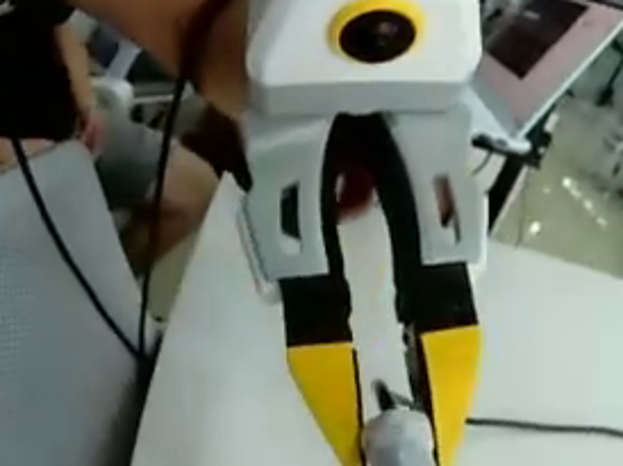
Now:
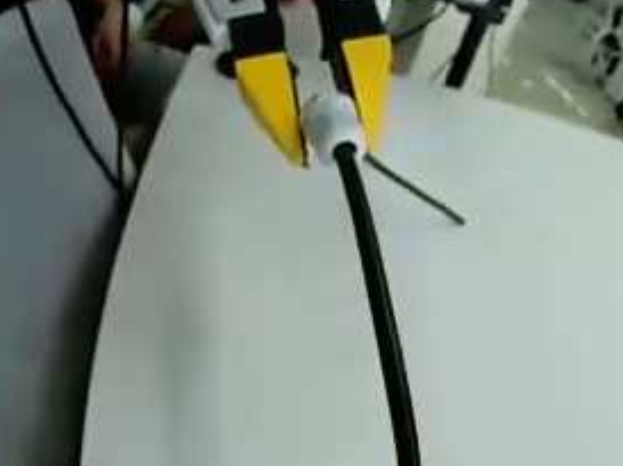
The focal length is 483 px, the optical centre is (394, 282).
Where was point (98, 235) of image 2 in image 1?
[120, 406]
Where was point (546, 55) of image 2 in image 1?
[569, 164]
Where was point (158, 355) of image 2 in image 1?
out of view
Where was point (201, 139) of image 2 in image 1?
[227, 296]
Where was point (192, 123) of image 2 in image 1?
[218, 273]
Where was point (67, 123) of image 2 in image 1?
[88, 288]
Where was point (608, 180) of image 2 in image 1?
out of view
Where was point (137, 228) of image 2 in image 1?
[159, 401]
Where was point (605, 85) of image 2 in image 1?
out of view
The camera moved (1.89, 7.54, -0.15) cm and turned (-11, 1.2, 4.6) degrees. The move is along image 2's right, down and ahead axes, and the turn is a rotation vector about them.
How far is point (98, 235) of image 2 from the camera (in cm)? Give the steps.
Same point in image 1: (120, 406)
Lens distortion: too large to triangulate
Depth by eye ≈ 29.2 cm
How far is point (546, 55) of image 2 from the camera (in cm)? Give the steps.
Same point in image 1: (569, 164)
Lens distortion: too large to triangulate
Depth by eye ≈ 413.1 cm
